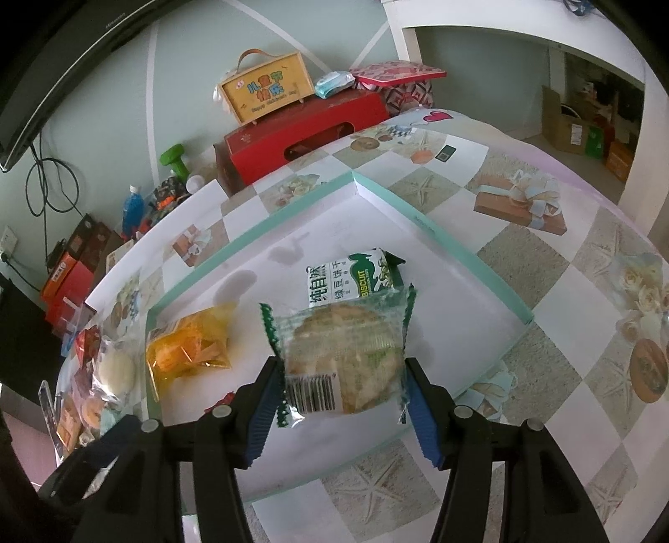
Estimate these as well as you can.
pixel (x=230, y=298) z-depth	9.8 in
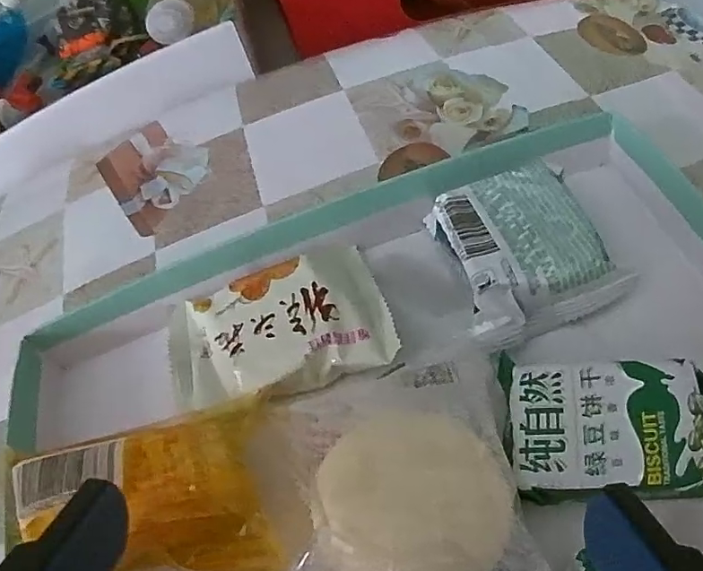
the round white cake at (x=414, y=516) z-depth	5.0 in
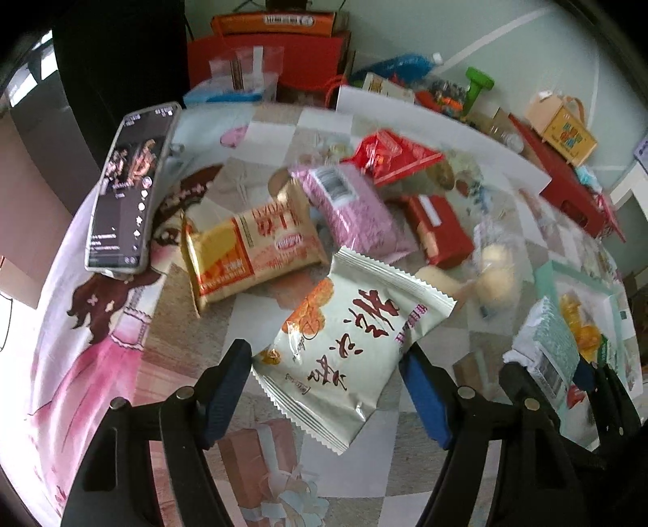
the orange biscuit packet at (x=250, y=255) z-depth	5.8 in
